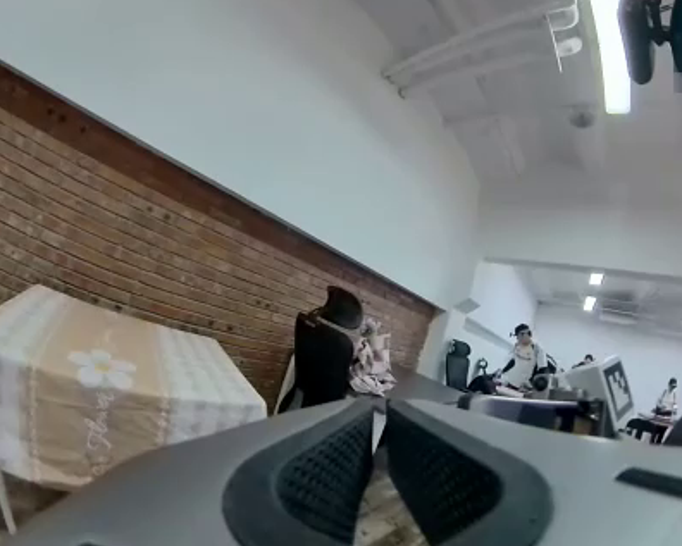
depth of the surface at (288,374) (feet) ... 5.5
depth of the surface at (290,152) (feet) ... 4.6
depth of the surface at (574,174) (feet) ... 6.7
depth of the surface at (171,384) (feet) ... 2.2
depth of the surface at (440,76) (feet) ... 5.5
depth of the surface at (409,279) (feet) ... 7.2
